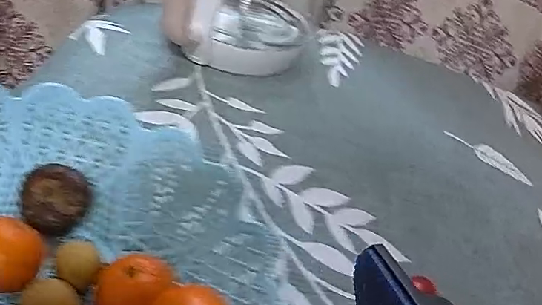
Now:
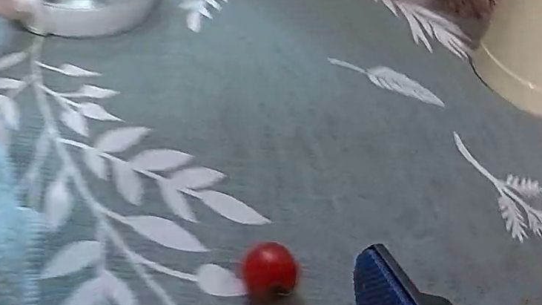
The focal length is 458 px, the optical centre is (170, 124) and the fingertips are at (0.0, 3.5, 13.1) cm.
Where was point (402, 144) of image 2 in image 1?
[501, 213]
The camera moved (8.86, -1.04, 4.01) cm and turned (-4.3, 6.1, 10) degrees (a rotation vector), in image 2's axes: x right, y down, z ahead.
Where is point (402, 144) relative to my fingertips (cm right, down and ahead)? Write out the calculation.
Same point in image 1: (501, 213)
Lens distortion: too large to triangulate
Depth ≈ 31.3 cm
Right of the camera ≈ 17.4 cm
Down from the camera ≈ 1.5 cm
Offset = (right, down, depth) − fingertips = (17.4, 1.5, 31.3) − (0.0, 3.5, 13.1) = (17.4, -2.0, 18.2) cm
Between the fingers? no
